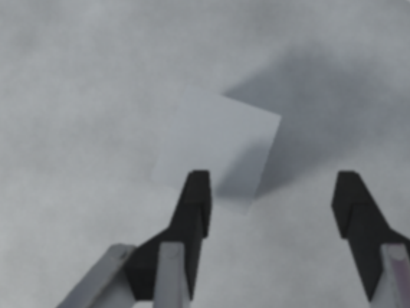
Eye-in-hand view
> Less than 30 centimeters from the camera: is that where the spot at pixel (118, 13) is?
yes
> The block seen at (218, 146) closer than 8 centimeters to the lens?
no
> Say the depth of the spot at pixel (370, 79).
16.2 centimeters
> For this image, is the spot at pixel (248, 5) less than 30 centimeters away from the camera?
yes
